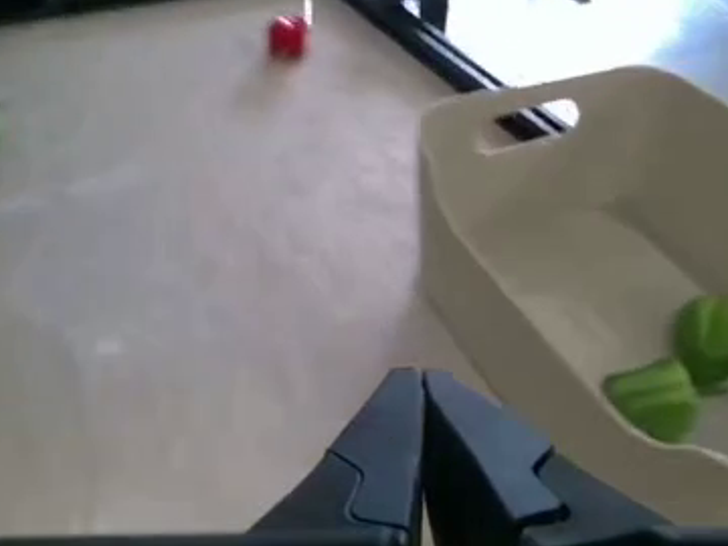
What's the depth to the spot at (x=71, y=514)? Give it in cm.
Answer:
about 22.0 cm
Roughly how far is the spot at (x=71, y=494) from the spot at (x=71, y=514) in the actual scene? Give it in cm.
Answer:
about 0.8 cm
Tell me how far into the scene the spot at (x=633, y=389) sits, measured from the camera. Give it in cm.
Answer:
about 23.9 cm
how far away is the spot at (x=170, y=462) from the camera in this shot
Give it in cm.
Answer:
about 23.6 cm
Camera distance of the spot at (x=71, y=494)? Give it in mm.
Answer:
about 225 mm
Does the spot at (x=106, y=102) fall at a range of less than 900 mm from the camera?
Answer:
yes
